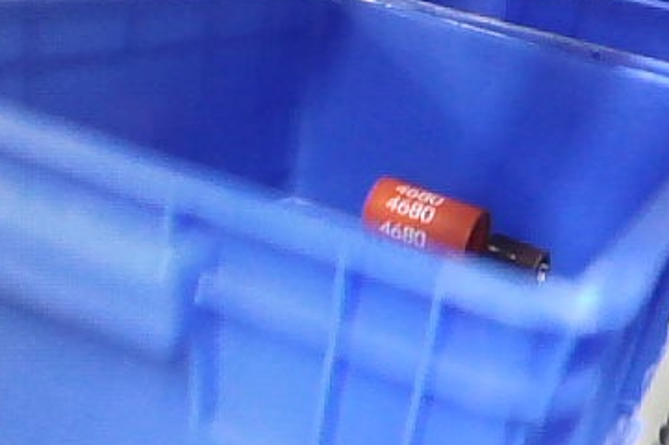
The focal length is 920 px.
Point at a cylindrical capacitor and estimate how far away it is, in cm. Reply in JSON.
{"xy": [403, 210], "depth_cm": 55.9}
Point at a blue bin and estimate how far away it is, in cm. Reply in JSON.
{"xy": [110, 258], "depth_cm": 24.4}
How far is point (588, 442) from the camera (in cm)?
29.2
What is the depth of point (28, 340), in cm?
29.4
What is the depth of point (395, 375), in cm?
23.5
